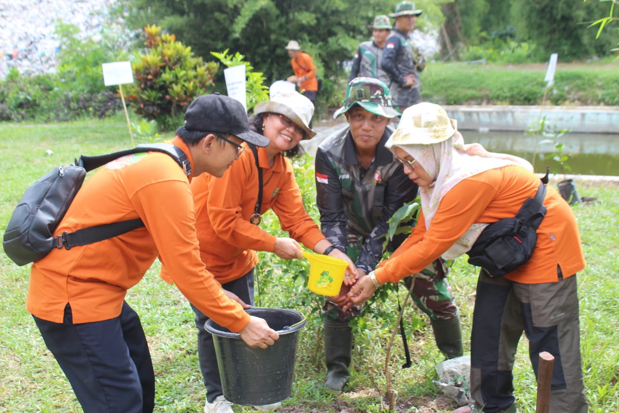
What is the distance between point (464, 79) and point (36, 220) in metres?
16.8

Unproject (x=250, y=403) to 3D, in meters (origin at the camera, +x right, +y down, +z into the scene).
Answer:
(-0.28, 0.91, 2.58)

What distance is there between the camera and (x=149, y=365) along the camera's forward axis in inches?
103

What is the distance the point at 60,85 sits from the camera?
14719 mm

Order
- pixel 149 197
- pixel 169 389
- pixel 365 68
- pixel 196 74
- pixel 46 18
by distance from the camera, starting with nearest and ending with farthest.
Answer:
pixel 149 197 → pixel 169 389 → pixel 365 68 → pixel 196 74 → pixel 46 18

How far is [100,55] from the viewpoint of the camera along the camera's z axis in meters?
15.3

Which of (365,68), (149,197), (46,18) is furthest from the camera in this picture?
(46,18)

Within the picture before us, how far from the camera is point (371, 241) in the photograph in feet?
10.4

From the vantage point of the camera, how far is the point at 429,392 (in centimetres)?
325

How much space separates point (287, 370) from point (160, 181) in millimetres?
1121

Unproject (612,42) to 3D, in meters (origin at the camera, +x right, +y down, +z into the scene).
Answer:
(10.63, -5.73, 19.45)

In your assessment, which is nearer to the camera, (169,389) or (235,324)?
(235,324)

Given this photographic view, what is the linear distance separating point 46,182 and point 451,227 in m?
1.70

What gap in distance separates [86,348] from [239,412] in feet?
3.99

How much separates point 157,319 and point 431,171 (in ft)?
8.25

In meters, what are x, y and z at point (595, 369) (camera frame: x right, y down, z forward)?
(1.65, 0.94, 3.20)

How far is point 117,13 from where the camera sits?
1435 cm

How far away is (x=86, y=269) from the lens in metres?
2.08

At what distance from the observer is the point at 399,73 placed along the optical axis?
793 cm

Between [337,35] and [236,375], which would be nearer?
[236,375]

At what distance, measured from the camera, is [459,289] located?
14.4 ft

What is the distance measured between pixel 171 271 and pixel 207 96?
27.9 inches

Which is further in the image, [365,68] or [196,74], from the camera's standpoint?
[196,74]
